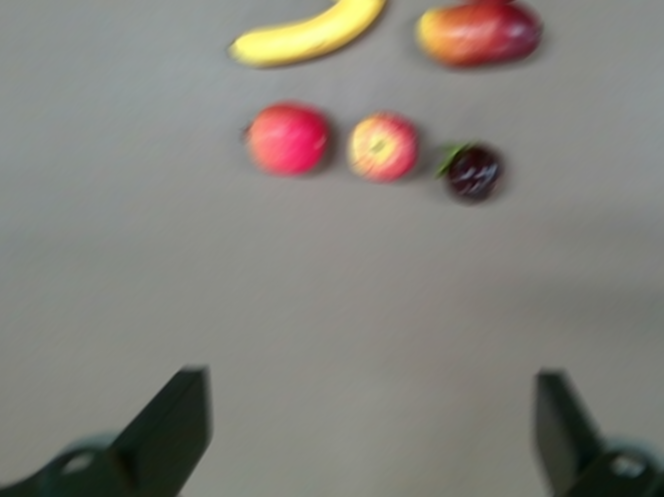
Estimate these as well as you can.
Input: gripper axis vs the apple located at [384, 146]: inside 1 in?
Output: nope
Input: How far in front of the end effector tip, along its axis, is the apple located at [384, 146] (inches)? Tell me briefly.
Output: About 16 in.
